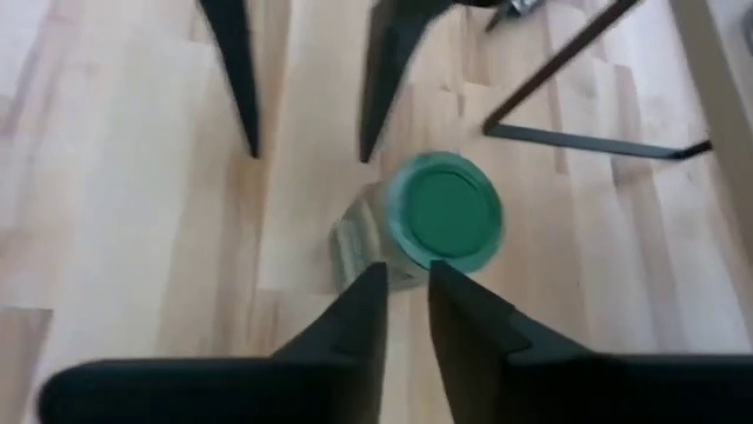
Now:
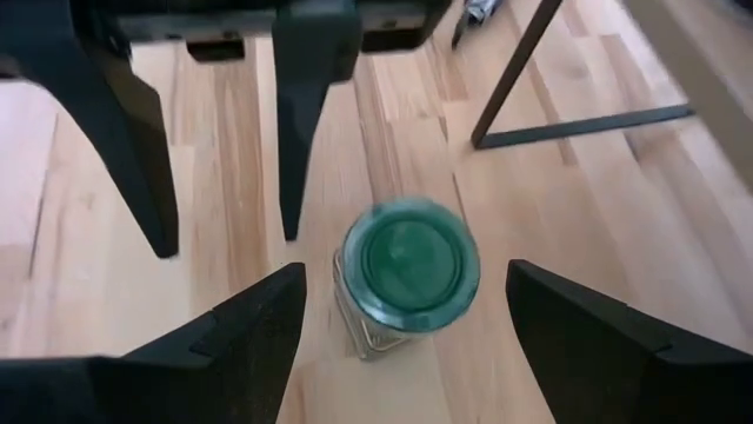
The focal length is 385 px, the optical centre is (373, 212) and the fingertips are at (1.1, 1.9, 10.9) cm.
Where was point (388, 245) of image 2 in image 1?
[431, 191]
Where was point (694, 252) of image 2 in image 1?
[638, 276]
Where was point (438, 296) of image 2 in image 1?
[464, 248]
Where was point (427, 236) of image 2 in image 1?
[468, 193]
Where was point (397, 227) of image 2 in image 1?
[441, 178]
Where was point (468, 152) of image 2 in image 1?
[478, 134]
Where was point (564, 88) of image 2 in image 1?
[573, 103]
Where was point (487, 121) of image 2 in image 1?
[502, 112]
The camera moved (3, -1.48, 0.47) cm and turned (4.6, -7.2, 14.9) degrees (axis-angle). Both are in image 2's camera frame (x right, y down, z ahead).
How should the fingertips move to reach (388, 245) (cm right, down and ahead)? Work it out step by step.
In image 1: (431, 191)
Lens distortion: small
Corrected for the turn = (431, 191) rotated by (-4.6, 7.2, -14.9) degrees = (477, 201)
Parallax in x = 477 − 388 = 89 px
Pixels from centre = 477 − 373 = 104 px
Depth = (focal length × move right − pixels from centre × move ahead) / parallax = (385 × 3 − 104 × 0.47) / 89 = (1155 − 48.88) / 89 = 1106.12 / 89 = 12.4 cm
Right of the camera = (x − centre x) × depth / focal length = (388 − 373) × 12.4 / 385 = 0.5 cm
Down from the camera = (y − centre y) × depth / focal length = (245 − 212) × 12.4 / 385 = 1.1 cm
From the fingertips = (right, down, depth) − fingertips = (0.5, 1.1, 12.4) − (1.1, 1.9, 10.9) = (-0.6, -0.8, 1.5) cm
Between the fingers? no
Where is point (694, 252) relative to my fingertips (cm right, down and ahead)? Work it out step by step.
In image 1: (638, 276)
Lens distortion: small
Corrected for the turn = (638, 276) rotated by (-4.6, 7.2, -14.9) degrees = (732, 231)
Parallax in x = 732 − 694 = 38 px
Pixels from centre = 732 − 373 = 359 px
Depth = (focal length × move right − pixels from centre × move ahead) / parallax = (385 × 3 − 359 × 0.47) / 38 = (1155 − 168.73) / 38 = 986.27 / 38 = 26.0 cm
Right of the camera ≈ 22.0 cm
Down from the camera ≈ 2.8 cm
From the fingertips = (right, down, depth) − fingertips = (22.0, 2.8, 26.0) − (1.1, 1.9, 10.9) = (20.9, 0.9, 15.1) cm
Between the fingers? no
